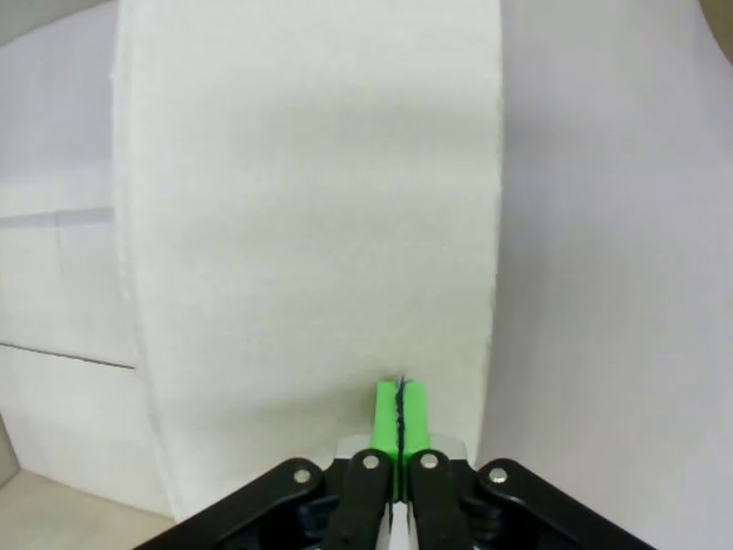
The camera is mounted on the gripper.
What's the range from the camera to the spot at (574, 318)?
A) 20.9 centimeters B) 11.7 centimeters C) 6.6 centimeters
A)

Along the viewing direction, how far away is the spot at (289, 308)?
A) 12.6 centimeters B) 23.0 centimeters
A)

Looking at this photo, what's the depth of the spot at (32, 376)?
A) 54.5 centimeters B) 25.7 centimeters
B)

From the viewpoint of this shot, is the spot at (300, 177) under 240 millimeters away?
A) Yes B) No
A)

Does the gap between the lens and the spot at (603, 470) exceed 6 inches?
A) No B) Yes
B)

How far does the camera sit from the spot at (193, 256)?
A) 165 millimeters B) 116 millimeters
B)

